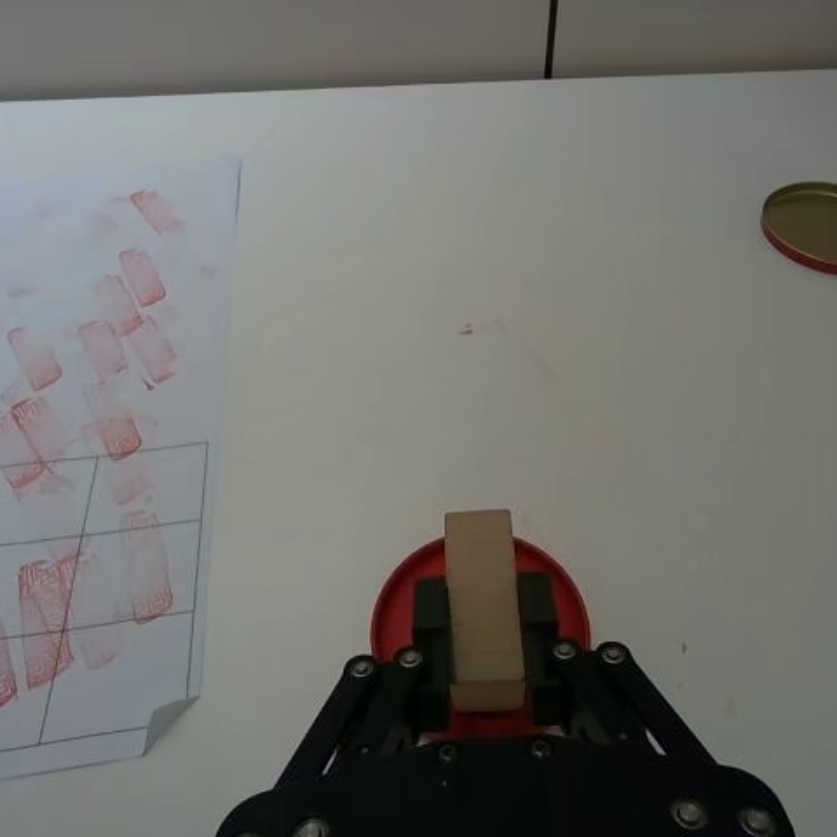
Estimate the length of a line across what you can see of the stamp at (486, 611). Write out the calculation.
Physical size ≈ 1.6 cm
Endpoints: (450, 613), (518, 610)
Apparent size = sqrt((518 - 450)^2 + (613 - 610)^2) = 68 px
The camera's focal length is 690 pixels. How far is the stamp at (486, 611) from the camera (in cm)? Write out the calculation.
Depth = focal length * physical size / apparent size = 690 * 1.6 / 68 = 16.2 cm
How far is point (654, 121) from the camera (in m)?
0.38
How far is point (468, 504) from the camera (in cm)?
24.7
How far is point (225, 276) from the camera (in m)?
0.31
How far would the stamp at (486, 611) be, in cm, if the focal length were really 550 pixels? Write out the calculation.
Depth = focal length * physical size / apparent size = 550 * 1.6 / 68 = 12.9 cm
